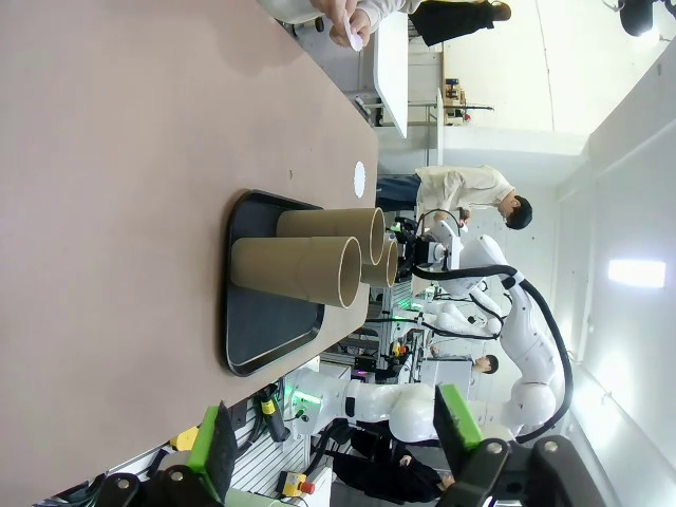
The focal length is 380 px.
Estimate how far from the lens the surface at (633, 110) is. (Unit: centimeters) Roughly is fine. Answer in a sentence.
The surface at (633, 110) is at a depth of 253 centimeters.

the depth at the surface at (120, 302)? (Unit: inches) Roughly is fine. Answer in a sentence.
The surface at (120, 302) sits 13 inches from the camera.

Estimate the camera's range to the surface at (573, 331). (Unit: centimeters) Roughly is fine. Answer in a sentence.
Measured from the camera, the surface at (573, 331) is 359 centimeters away.

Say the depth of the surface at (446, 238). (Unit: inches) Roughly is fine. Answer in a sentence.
From the viewpoint of this photo, the surface at (446, 238) is 35 inches away.

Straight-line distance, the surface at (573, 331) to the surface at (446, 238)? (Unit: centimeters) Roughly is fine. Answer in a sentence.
The real-world distance between the surface at (573, 331) and the surface at (446, 238) is approximately 365 centimeters.

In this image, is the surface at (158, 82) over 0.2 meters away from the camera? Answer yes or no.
Yes

